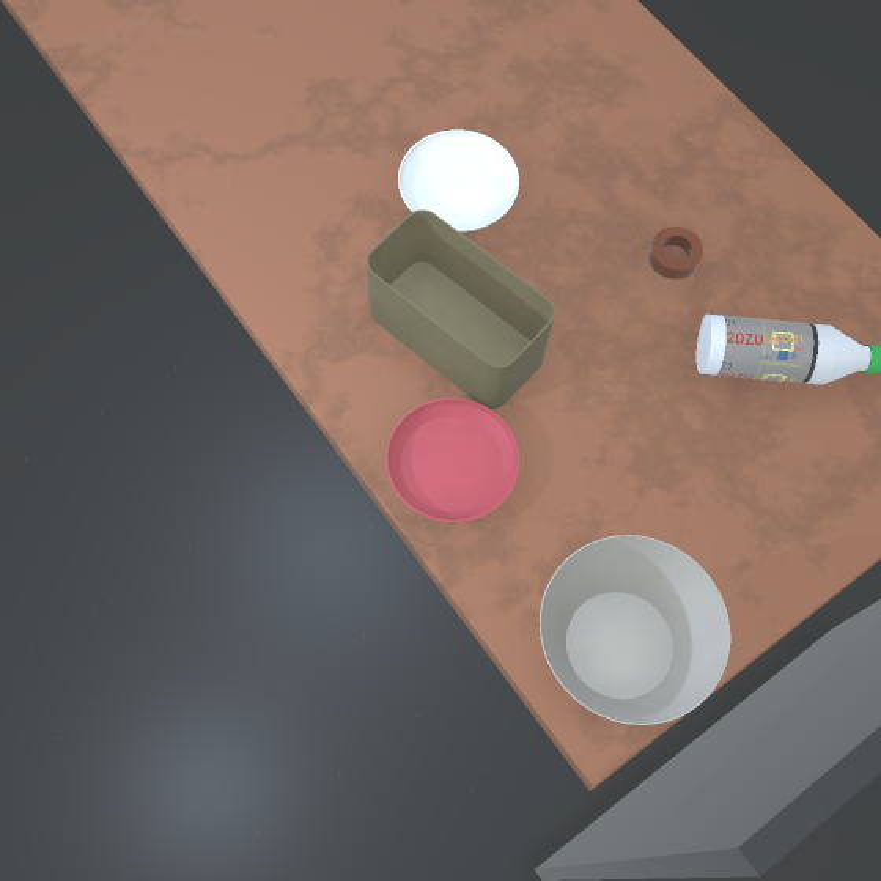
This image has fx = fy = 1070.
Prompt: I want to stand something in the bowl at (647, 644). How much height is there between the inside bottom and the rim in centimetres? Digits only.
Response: 7

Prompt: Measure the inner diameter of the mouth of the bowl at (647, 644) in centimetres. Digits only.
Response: 17

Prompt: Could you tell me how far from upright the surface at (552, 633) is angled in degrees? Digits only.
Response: 24

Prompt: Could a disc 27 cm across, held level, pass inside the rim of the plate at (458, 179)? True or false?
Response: False.

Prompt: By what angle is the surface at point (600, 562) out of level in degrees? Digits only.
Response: 67

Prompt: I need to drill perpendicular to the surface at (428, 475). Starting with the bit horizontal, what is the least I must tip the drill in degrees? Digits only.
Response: 90

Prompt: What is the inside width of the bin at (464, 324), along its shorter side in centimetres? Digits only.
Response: 9

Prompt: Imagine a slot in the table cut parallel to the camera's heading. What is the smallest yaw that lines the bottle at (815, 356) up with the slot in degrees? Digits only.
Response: 89

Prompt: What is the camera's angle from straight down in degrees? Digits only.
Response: 23

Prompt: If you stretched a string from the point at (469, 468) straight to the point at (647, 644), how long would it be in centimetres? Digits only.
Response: 24

